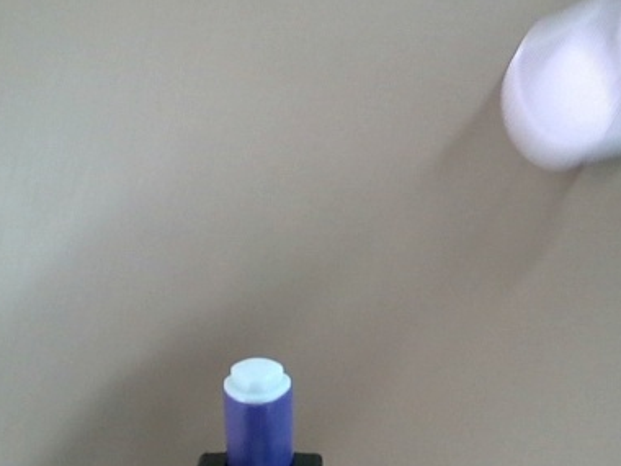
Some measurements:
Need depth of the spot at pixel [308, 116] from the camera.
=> Maybe 33.3 centimeters.
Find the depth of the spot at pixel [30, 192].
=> Close to 28.5 centimeters.
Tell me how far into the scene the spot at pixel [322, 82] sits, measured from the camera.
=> Roughly 33.6 centimeters from the viewpoint.
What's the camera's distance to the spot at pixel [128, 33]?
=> It's 30.3 centimeters away.
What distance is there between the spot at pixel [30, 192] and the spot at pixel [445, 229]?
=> Looks like 21.6 centimeters.
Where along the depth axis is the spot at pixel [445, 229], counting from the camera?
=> Roughly 35.8 centimeters.
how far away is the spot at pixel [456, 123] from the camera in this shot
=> Around 36.3 centimeters.
